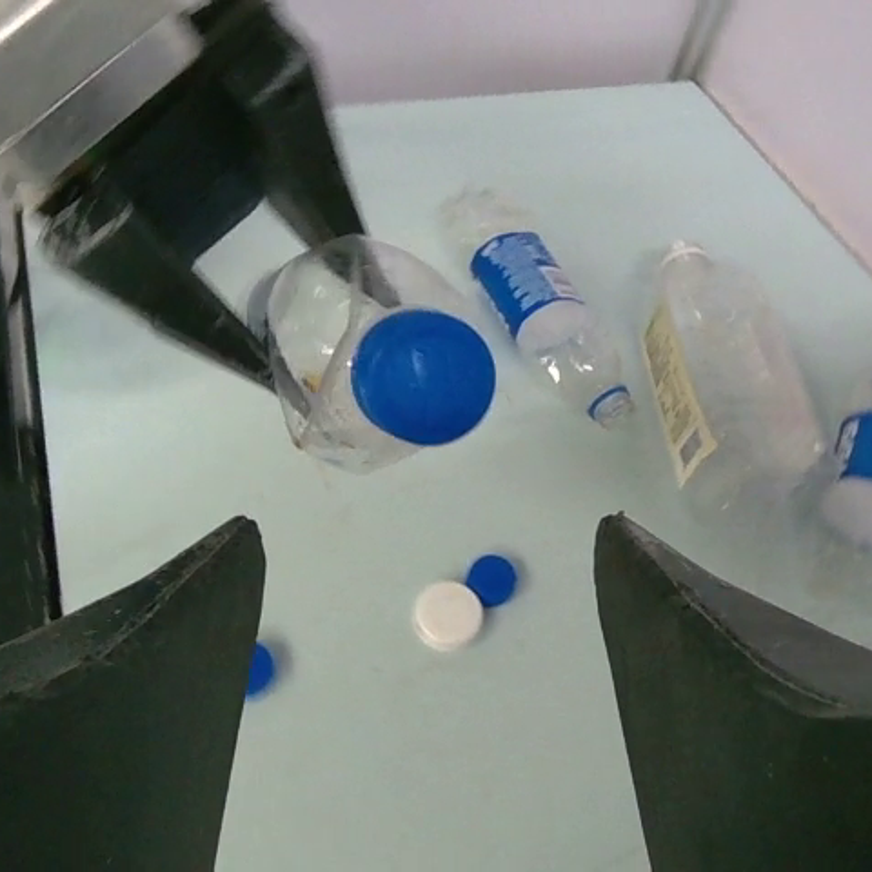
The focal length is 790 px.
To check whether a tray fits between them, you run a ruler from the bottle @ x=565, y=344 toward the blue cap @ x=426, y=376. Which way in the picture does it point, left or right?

Left

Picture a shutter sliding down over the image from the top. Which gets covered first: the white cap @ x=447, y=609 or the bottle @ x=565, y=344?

The bottle

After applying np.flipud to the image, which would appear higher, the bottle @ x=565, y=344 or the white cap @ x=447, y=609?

The white cap

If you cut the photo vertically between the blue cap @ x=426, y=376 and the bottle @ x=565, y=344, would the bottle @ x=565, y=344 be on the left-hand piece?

No

